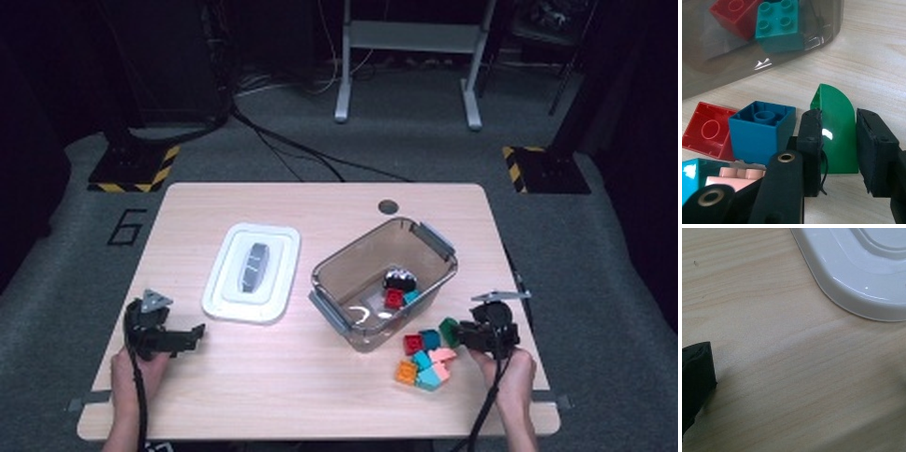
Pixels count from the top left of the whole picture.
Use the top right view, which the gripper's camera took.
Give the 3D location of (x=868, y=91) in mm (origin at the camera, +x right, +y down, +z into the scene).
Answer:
(54, -15, 141)

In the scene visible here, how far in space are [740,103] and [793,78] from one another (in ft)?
0.152

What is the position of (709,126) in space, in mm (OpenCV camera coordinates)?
(-55, 10, 143)

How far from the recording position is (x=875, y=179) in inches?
2.93

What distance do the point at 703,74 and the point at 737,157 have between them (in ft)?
0.278

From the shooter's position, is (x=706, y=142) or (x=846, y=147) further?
(x=706, y=142)

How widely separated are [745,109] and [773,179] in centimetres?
8.2

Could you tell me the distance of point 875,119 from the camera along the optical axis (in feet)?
0.289

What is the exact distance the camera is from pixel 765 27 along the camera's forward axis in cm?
14.9

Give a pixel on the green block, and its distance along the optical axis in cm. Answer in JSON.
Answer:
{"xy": [835, 126], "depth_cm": 10.5}

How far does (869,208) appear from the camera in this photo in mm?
117

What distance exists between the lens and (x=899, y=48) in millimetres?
146

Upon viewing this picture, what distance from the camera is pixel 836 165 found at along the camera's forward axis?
97 mm

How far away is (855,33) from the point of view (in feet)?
0.526

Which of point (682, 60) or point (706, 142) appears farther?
point (682, 60)

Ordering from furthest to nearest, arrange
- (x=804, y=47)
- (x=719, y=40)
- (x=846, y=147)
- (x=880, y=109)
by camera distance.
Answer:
(x=719, y=40) > (x=804, y=47) > (x=880, y=109) > (x=846, y=147)

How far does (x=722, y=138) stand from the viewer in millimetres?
139

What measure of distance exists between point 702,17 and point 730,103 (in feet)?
0.332
